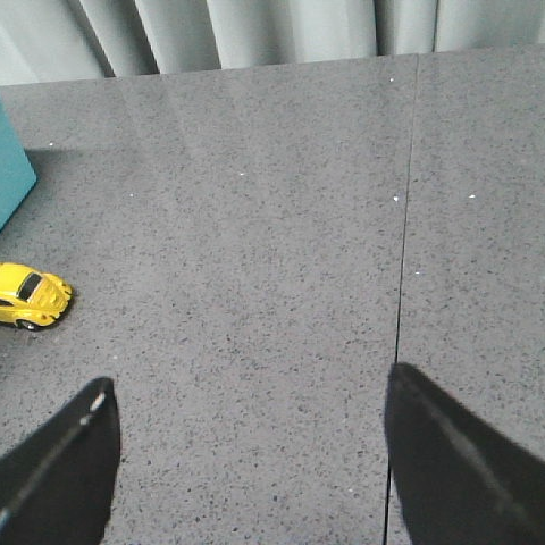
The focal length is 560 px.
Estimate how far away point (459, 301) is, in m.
0.389
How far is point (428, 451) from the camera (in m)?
0.091
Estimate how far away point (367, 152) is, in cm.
51.9
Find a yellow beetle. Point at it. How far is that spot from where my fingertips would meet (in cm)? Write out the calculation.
Where the fingertips would meet: at (260, 412), depth ~ 11.7 cm
Yellow beetle: at (26, 298), depth ~ 43.9 cm
Ahead = object depth - fingertip depth = 43.9 - 11.7 = 32.2 cm
Right of the fingertips ~ -17.5 cm
Down from the fingertips ~ -0.2 cm
Total distance = sqrt(ahead**2 + right**2 + down**2) = sqrt(32.2**2 + (-17.5)**2 + (-0.2)**2) = 36.6 cm
